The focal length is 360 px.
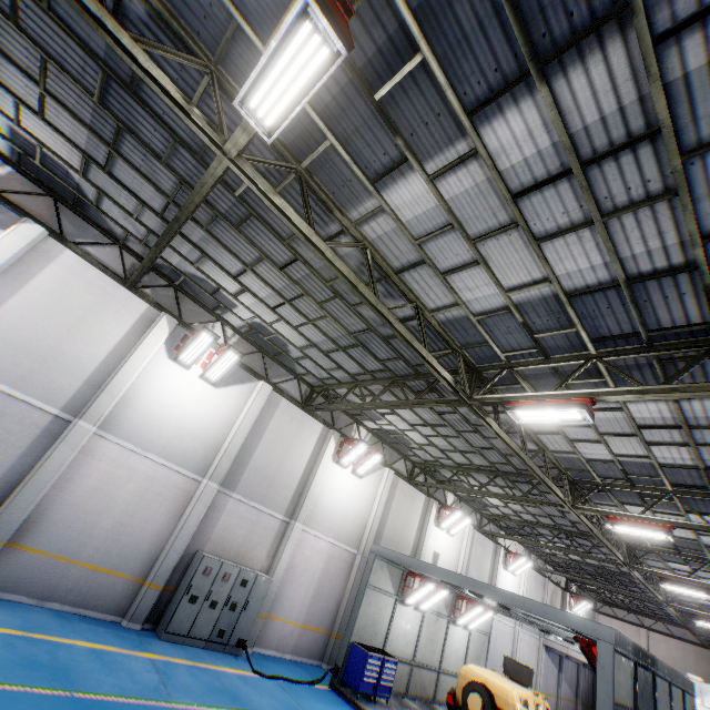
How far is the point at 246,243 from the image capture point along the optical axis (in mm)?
9000

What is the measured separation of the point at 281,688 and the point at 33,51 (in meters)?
16.1

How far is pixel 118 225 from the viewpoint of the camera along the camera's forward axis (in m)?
10.3

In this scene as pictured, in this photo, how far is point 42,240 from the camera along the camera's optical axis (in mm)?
9836

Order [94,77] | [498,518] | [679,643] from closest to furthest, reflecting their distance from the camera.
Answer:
[94,77], [498,518], [679,643]

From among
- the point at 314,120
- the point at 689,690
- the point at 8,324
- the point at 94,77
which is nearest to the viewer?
the point at 314,120

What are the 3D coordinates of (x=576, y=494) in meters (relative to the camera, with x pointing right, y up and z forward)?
(8.62, -5.42, 13.82)

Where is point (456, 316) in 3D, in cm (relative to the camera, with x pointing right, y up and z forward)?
(241, 91, 842)

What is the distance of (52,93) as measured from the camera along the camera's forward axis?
7.29 m

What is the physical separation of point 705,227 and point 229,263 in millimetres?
9889

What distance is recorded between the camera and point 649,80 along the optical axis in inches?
156

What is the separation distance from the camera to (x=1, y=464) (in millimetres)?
8711

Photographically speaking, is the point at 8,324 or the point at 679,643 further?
the point at 679,643

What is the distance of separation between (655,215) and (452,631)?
18.4m

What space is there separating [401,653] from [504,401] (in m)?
12.1

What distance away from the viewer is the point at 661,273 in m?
5.73

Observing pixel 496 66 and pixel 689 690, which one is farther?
pixel 689 690

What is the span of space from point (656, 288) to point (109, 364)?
1323 centimetres

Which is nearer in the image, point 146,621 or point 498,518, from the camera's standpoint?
point 146,621

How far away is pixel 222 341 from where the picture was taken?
1292 cm

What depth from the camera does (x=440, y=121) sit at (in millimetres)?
5129

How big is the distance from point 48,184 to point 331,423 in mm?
12314

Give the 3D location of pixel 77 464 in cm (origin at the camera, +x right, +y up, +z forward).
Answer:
(-757, -298, 967)
